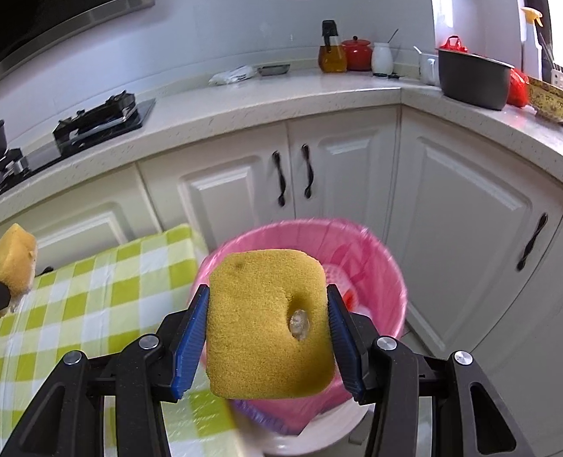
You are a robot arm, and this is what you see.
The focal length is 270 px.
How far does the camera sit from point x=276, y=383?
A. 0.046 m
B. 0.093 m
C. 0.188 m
B

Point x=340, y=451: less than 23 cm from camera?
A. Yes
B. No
B

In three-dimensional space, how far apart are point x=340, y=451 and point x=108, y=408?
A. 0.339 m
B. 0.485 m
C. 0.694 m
C

